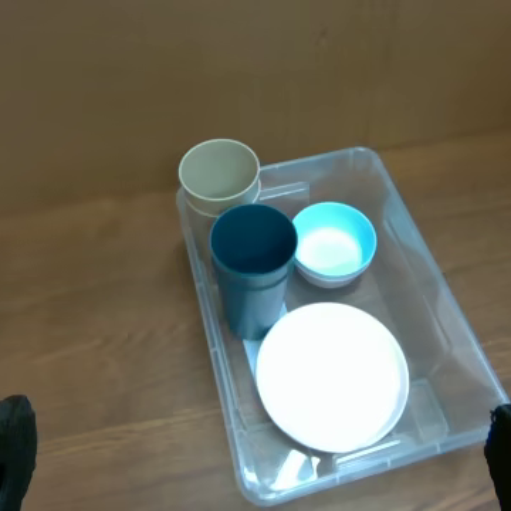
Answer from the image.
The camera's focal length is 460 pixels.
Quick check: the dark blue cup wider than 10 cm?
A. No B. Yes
A
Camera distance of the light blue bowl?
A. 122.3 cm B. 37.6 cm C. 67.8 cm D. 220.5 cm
C
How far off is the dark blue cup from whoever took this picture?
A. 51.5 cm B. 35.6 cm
A
